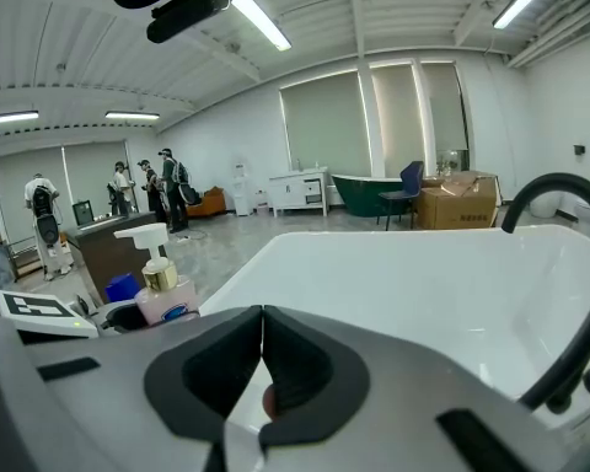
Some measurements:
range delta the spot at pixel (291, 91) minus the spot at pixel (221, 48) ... 1.38 m
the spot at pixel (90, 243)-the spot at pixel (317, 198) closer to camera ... the spot at pixel (90, 243)
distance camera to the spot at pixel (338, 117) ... 3.19 m
